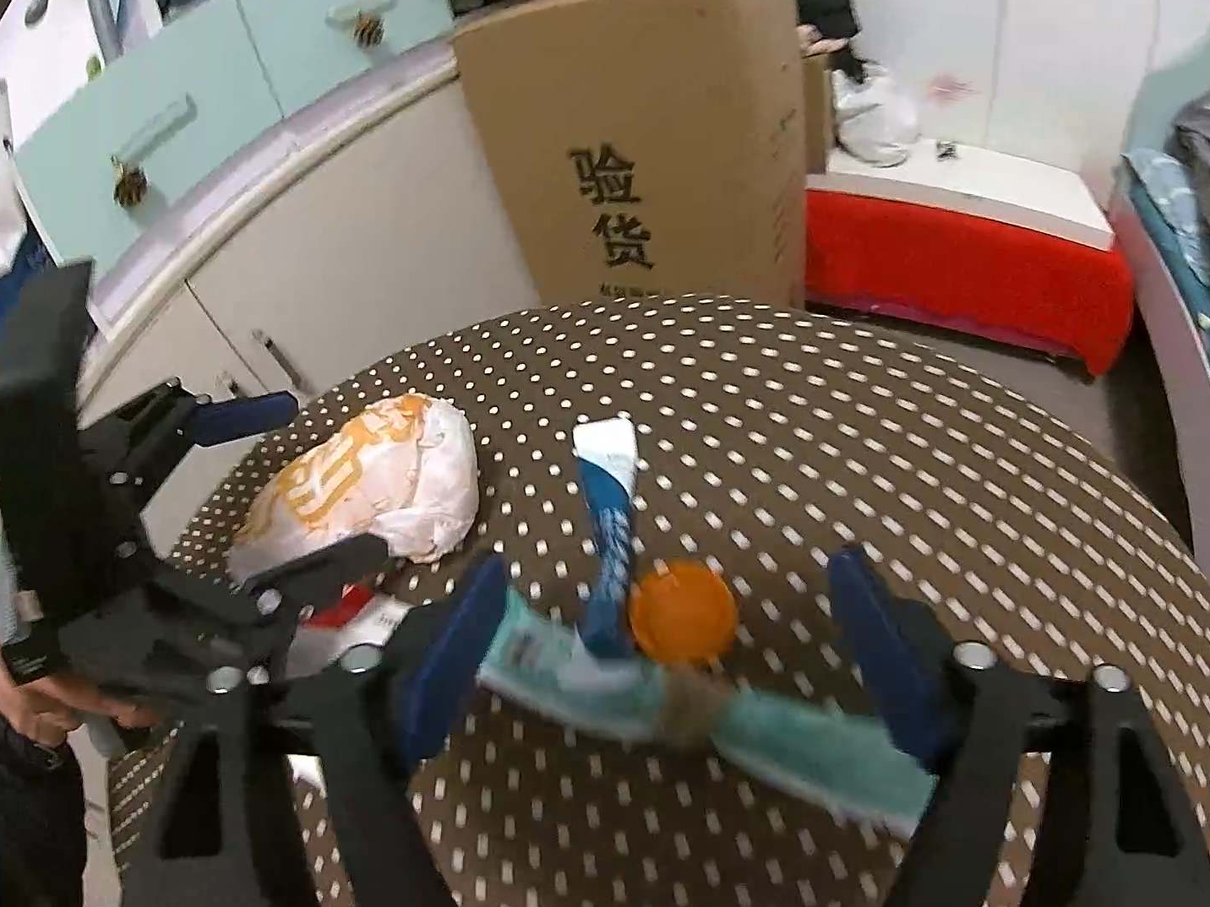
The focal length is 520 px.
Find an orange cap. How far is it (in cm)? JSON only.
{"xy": [683, 610], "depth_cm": 13.9}
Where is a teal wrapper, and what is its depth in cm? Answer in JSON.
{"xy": [750, 729], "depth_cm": 11.9}
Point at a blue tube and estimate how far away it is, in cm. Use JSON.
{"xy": [610, 555], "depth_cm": 15.6}
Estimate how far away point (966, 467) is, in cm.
16.5
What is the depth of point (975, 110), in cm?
89.3
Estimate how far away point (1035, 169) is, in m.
0.87
